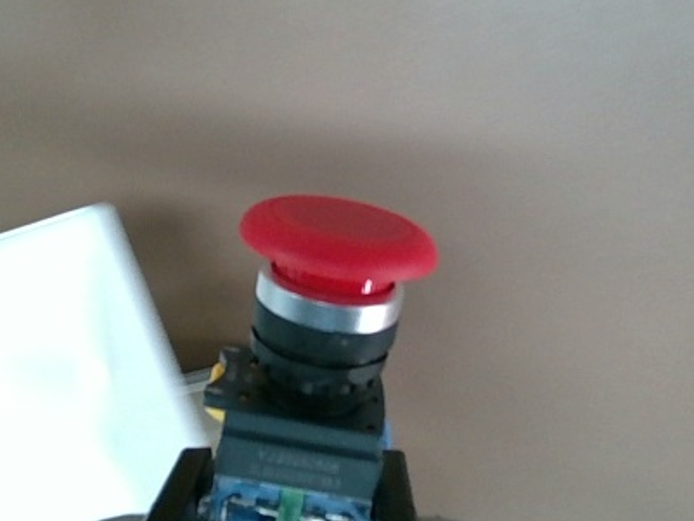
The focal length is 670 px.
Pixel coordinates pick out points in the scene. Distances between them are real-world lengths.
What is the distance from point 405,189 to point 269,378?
0.885 feet

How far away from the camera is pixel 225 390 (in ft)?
0.451

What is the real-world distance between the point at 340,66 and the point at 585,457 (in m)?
0.287

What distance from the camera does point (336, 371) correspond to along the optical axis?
132mm

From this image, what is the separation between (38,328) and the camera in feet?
1.066

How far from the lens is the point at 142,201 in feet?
1.371

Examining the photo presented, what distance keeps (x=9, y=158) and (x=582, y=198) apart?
35.2 centimetres

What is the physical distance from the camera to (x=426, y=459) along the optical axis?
0.445 m

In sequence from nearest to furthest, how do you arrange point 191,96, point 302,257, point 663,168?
point 302,257 → point 663,168 → point 191,96

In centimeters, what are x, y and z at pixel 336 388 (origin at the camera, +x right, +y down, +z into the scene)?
(-0.2, 2.5, 13.4)

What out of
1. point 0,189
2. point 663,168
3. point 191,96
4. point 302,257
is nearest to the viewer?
point 302,257

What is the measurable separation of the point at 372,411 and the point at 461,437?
0.313m

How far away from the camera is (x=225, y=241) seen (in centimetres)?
41.8

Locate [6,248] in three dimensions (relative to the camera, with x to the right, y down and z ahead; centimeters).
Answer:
(-15.4, -0.6, 29.9)

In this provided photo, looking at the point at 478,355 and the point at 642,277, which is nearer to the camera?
the point at 642,277

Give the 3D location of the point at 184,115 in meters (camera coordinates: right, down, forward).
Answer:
(-0.097, -0.087, 0.397)

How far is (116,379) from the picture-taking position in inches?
13.00

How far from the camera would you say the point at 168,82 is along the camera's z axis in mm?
393

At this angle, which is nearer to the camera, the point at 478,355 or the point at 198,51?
the point at 198,51

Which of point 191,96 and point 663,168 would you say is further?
point 191,96

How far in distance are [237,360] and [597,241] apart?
0.971 ft

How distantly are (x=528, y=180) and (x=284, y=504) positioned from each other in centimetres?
28.7

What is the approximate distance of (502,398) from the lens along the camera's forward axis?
424mm
